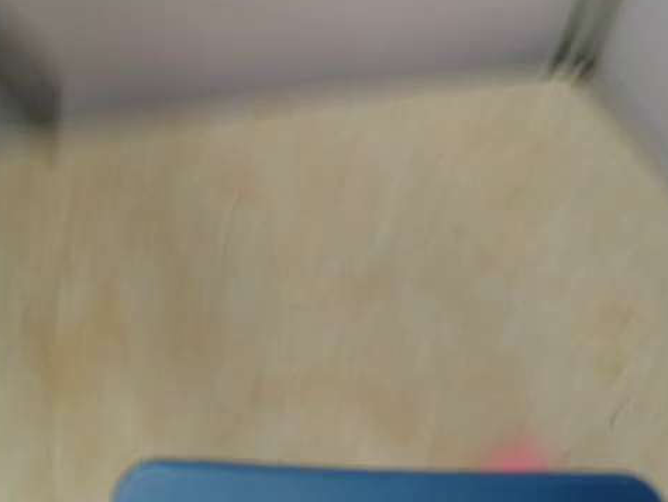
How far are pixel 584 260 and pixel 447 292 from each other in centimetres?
12.6

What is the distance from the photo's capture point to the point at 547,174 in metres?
0.616

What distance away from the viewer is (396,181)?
1.914 ft

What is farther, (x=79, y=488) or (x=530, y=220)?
(x=530, y=220)

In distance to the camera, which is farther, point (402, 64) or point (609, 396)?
point (402, 64)

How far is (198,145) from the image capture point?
58.2 centimetres

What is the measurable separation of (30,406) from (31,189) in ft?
0.614

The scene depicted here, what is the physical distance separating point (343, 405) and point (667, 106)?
0.497 meters

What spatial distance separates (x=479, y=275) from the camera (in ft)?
1.738

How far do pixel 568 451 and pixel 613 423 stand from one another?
44 mm

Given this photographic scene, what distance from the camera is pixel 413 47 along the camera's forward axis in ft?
2.362

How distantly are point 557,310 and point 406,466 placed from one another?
0.176 meters

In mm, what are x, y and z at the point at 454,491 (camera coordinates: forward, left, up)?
(66, -11, -23)

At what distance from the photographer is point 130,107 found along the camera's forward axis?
2.151ft

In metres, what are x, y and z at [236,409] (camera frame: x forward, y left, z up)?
(0.434, 0.060, -0.097)

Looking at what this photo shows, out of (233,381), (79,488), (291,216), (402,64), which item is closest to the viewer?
(79,488)

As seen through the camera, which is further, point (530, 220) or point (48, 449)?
point (530, 220)

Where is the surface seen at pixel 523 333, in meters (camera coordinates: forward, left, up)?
(0.500, -0.135, -0.059)

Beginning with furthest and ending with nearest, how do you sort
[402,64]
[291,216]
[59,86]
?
[402,64], [59,86], [291,216]

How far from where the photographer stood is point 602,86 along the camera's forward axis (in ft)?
2.422

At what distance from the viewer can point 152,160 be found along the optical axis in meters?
0.564

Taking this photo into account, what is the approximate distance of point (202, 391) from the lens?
43.9cm

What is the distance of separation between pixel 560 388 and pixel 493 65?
43.2 cm
